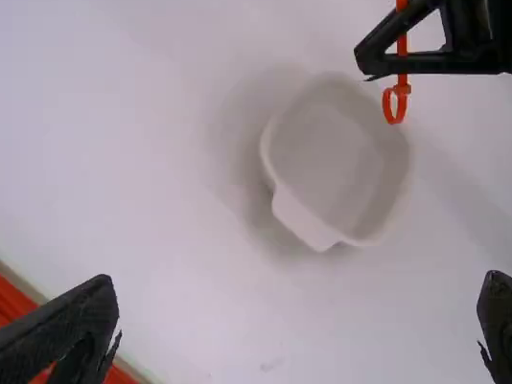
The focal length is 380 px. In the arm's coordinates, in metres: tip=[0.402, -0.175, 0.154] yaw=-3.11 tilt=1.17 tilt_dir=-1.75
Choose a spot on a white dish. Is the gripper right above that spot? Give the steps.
White dish: at (334, 159)
Going straight down, the gripper lands at: (166, 382)
Gap right in the image ≈ 0.131 m
Gap up in the image ≈ 0.214 m
Image right, in the arm's axes = (cos(yaw), sin(yaw)) = (cos(-3.11), sin(-3.11)) = (-1.000, -0.032)
Image up, in the arm's axes = (-sin(yaw), cos(yaw)) = (0.032, -1.000)
Move = gap right × image right + gap up × image up = 0.131 × (-1.000, -0.032) + 0.214 × (0.032, -1.000) = (-0.124, -0.218) m
Goal = tip + move = (0.402, -0.175) + (-0.124, -0.218) = (0.278, -0.393) m
Distance to move = √((-0.124)² + (-0.218)²) = 0.251 m
Lined up (within 0.02 m)? 0.251 ≥ 0.02, so no
